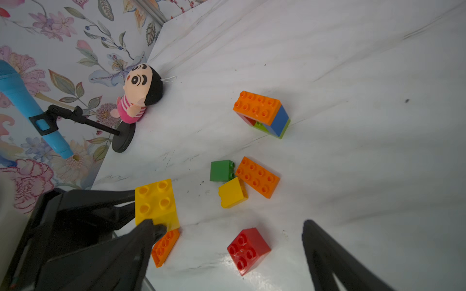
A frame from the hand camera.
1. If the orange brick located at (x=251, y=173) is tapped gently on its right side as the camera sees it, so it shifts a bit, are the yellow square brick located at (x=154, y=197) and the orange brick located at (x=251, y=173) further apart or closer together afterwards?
Closer together
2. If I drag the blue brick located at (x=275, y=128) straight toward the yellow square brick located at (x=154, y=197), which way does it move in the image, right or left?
Left
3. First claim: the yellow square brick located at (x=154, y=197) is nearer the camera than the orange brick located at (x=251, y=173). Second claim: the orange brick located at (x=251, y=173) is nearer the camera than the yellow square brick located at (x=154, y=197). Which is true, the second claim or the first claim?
The first claim
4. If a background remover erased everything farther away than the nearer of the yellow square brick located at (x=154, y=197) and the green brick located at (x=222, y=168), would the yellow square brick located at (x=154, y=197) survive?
Yes
